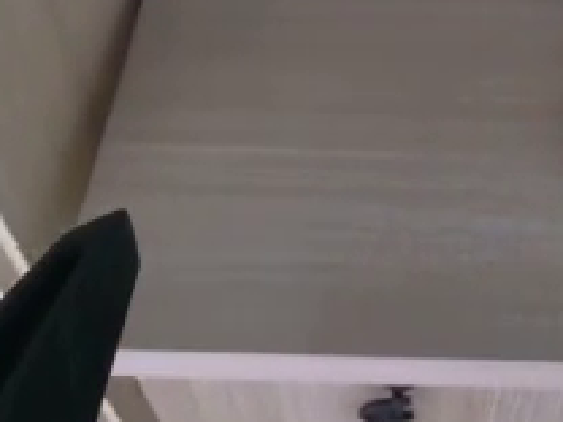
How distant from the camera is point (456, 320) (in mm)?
436

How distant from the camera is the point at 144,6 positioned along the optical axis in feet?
1.95

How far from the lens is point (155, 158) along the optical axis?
0.52 meters

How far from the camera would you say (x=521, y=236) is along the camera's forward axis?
464 millimetres

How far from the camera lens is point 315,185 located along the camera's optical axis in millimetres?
497

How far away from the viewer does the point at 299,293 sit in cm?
45.5

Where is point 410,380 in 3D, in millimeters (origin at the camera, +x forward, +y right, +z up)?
(438, 63, -85)

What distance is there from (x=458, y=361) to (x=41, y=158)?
0.812 feet

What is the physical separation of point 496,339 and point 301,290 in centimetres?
10.0

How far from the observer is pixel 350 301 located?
1.471 ft

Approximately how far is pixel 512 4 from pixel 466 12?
0.03 metres

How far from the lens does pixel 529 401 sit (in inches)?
19.02

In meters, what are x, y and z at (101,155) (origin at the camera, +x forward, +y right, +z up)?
(0.522, -0.100, 0.029)

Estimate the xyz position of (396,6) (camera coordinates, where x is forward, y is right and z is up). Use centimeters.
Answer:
(58.1, 7.3, 12.9)

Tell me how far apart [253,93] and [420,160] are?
0.11m

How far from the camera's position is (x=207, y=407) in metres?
0.52

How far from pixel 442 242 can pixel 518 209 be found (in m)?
0.05
